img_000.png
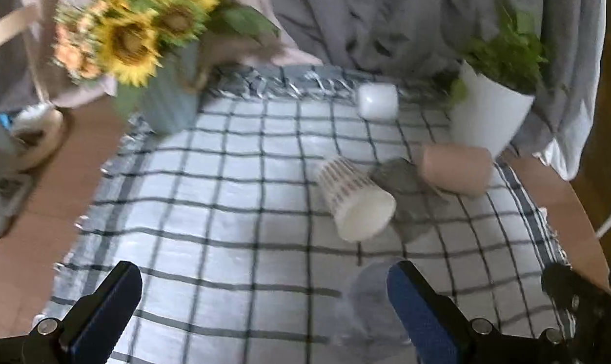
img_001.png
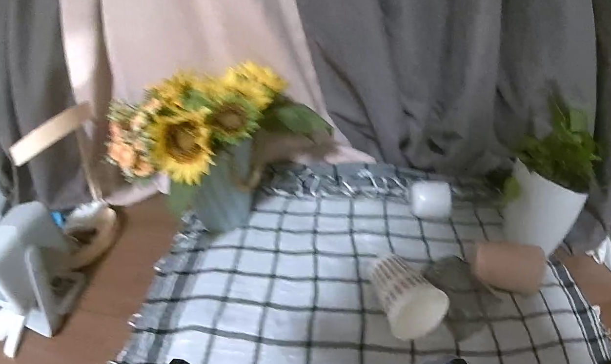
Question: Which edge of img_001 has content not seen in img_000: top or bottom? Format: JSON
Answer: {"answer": "top"}

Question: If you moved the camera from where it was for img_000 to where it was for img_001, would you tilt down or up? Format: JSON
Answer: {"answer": "up"}

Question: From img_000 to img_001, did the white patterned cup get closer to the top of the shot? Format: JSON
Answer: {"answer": "no"}

